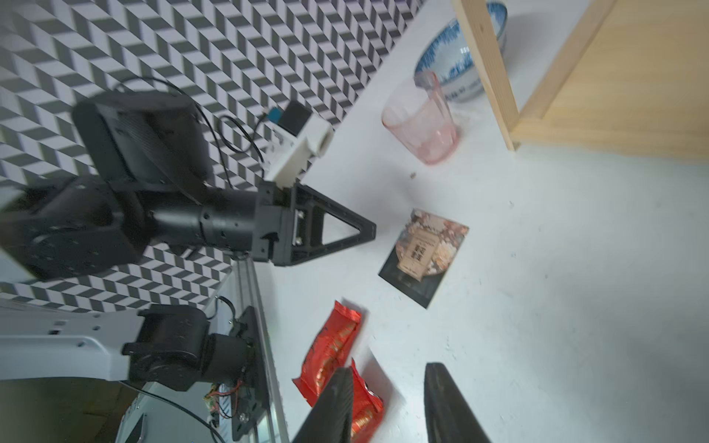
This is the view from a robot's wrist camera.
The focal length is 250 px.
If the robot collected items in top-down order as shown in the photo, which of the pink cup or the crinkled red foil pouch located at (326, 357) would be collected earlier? the pink cup
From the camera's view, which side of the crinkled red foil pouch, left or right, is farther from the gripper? left
